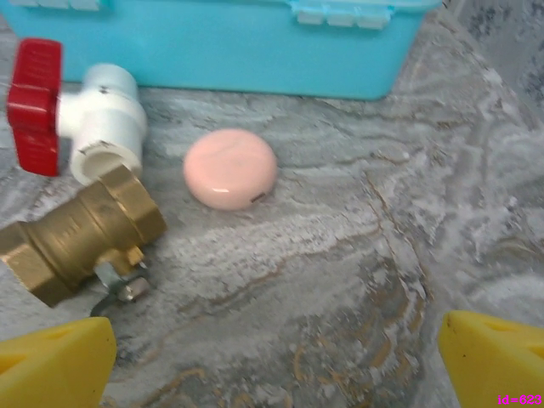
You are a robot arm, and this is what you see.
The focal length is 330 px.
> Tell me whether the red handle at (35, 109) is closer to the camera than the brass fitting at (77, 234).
No.
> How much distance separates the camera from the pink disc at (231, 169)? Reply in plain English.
166 mm.
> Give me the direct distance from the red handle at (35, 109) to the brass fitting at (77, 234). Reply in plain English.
It comes to 74 mm.
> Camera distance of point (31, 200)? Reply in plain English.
Estimated at 175 mm.
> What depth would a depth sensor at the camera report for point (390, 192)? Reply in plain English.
188 mm from the camera.
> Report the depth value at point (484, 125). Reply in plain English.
Approximately 226 mm.
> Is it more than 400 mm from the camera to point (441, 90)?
No.
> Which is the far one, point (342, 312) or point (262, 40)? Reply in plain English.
Point (262, 40) is the more distant one.
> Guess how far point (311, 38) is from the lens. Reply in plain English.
Somewhere near 189 mm.
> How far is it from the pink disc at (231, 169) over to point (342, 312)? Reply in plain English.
Around 86 mm.
